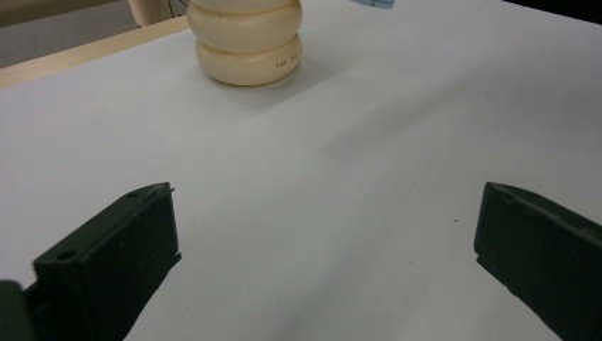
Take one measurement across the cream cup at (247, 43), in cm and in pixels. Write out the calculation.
True span ≈ 9.4 cm
Endpoints: (196, 43), (300, 43)
Span in the image = 300 - 196 = 104 px
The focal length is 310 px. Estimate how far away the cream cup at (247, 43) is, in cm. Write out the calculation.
Distance from the camera = focal length · true span / span in the image = 310 · 9.4 / 104 = 28.0 cm
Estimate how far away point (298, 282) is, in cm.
16.9
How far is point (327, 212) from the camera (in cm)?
20.0
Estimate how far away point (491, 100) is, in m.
0.283
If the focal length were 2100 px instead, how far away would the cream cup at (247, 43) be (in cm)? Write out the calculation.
Distance from the camera = focal length · true span / span in the image = 2100 · 9.4 / 104 = 189.8 cm
